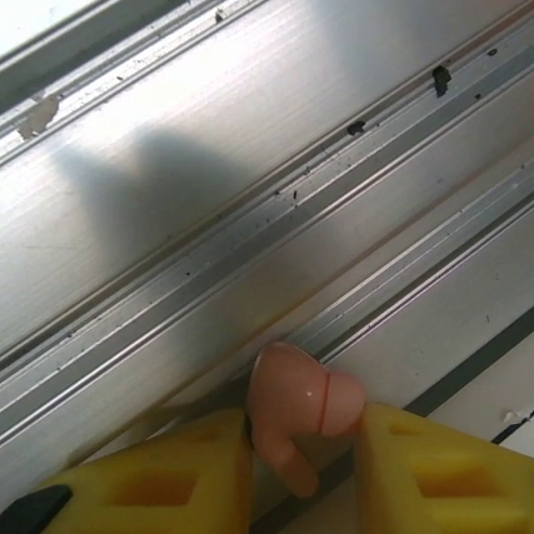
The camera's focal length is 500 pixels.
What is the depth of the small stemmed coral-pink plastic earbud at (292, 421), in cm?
8.4
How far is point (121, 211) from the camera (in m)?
0.068
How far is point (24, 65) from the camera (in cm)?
6.3
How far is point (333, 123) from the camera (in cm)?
7.4
